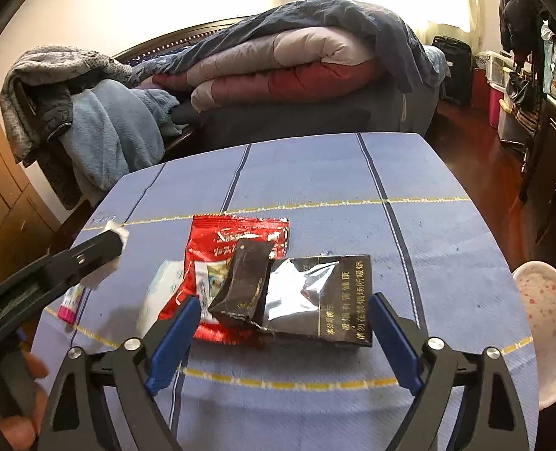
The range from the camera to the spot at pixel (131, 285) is nineteen centimetres.
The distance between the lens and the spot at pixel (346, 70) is thirty-one centimetres.
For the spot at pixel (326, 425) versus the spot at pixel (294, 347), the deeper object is the spot at pixel (294, 347).
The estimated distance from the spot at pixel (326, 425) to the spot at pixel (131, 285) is twenty-one centimetres.
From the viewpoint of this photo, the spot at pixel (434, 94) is ninety-one centimetres away.
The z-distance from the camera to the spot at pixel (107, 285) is twenty centimetres.
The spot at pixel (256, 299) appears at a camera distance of thirteen centimetres.
